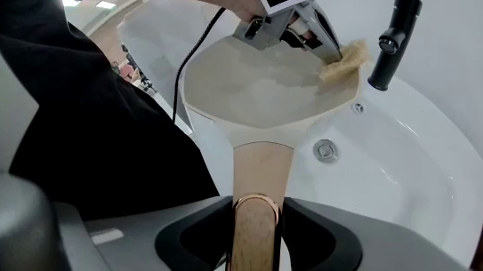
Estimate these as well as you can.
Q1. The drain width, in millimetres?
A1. Around 55 mm

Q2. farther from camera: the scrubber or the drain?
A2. The drain

